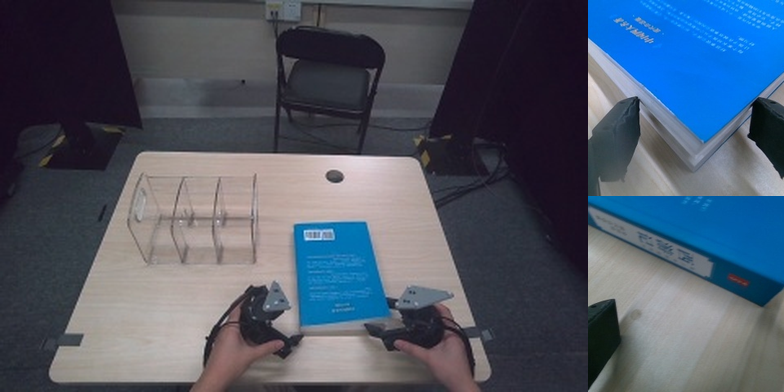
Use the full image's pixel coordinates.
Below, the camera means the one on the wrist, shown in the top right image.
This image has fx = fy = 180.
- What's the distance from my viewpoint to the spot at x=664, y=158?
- 4.4 inches
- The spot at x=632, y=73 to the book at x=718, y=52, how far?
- 1.8 inches
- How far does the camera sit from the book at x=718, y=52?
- 3.6 inches
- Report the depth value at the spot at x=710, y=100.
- 3.0 inches
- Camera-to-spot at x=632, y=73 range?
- 3.3 inches
